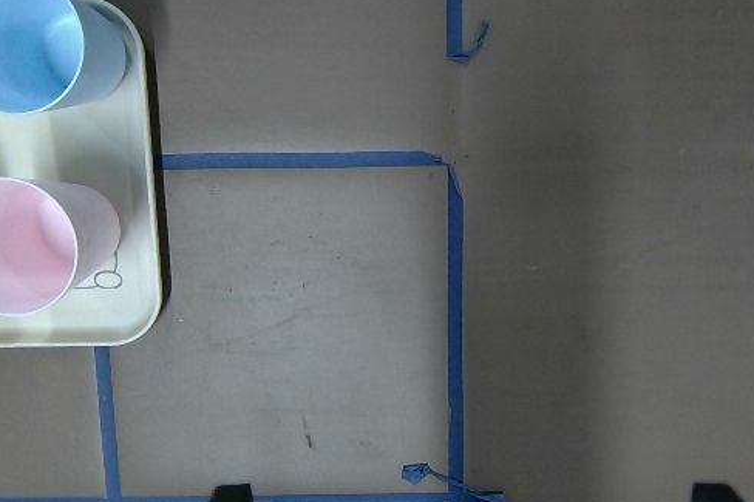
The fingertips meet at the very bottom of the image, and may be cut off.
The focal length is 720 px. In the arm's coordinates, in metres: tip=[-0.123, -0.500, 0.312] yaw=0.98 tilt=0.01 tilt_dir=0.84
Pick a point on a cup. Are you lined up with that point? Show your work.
Cup: pixel (25, 48)
Spot straight below the gripper: (438, 272)
Error right in the image ≈ -0.251 m
Error up in the image ≈ 0.147 m
Image right, in the arm's axes = (cos(yaw), sin(yaw)) = (cos(0.98), sin(0.98)) = (0.557, 0.830)
Image up, in the arm's axes = (-sin(yaw), cos(yaw)) = (-0.830, 0.557)
Move = error right · image right + error up · image up = -0.251 · (0.557, 0.830) + 0.147 · (-0.830, 0.557) = (-0.262, -0.126) m
New position = tip + move = (-0.123, -0.500) + (-0.262, -0.126) = (-0.385, -0.626) m
Length of the move = √((-0.262)² + (-0.126)²) = 0.291 m
Lined up (within 0.02 m)? 0.291 ≥ 0.02, so no
